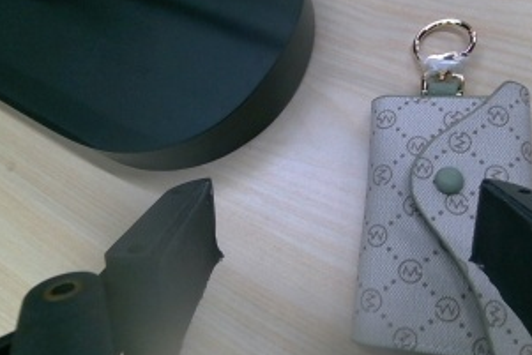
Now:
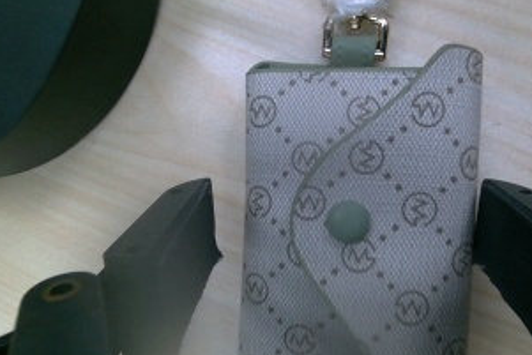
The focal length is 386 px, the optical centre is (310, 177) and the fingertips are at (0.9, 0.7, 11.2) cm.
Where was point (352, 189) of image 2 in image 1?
[451, 161]
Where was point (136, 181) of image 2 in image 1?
[278, 175]
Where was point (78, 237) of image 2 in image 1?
[230, 215]
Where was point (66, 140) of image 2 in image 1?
[231, 146]
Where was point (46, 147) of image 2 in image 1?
[216, 150]
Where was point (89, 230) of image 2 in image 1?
[238, 210]
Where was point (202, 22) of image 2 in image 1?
[335, 76]
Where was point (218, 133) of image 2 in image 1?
[342, 145]
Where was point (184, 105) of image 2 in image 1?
[319, 127]
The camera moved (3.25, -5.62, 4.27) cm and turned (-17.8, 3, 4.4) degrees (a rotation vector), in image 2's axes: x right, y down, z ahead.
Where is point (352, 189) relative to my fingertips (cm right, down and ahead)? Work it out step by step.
Match in image 1: (451, 161)
Lens distortion: small
Corrected for the turn = (451, 161) rotated by (17.8, -3, -4.4) degrees = (431, 26)
Disparity in y = 26 - 189 = -163 px
Pixels from centre = 26 - 177 = -151 px
Depth = (focal length * move down - pixels from centre * move ahead) / disparity = (386 * (-5.62) - (-151) * 4.27) / (-163) = (-2169.32 - (-644.77)) / (-163) = -1524.55 / (-163) = 9.4 cm
Right of the camera = (x - centre x) * depth / focal length = (352 - 310) * 9.4 / 386 = 1.0 cm
Down from the camera = (y - centre y) * depth / focal length = (189 - 177) * 9.4 / 386 = 0.3 cm
Offset = (right, down, depth) - fingertips = (1.0, 0.3, 9.4) - (0.9, 0.7, 11.2) = (0.1, -0.4, -1.8) cm
Between the fingers? yes
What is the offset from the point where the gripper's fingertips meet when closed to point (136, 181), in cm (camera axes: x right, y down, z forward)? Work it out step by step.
Match in image 1: (278, 175)
Lens distortion: small
Corrected for the turn = (278, 175) rotated by (17.8, -3, -4.4) degrees = (250, 54)
Disparity in y = 54 - 181 = -127 px
Pixels from centre = 54 - 177 = -123 px
Depth = (focal length * move down - pixels from centre * move ahead) / disparity = (386 * (-5.62) - (-123) * 4.27) / (-127) = (-2169.32 - (-525.21)) / (-127) = -1644.11 / (-127) = 12.9 cm
Right of the camera = (x - centre x) * depth / focal length = (136 - 310) * 12.9 / 386 = -5.8 cm
Down from the camera = (y - centre y) * depth / focal length = (181 - 177) * 12.9 / 386 = 0.1 cm
Offset = (right, down, depth) - fingertips = (-5.8, 0.1, 12.9) - (0.9, 0.7, 11.2) = (-6.7, -0.6, 1.7) cm
Between the fingers? no
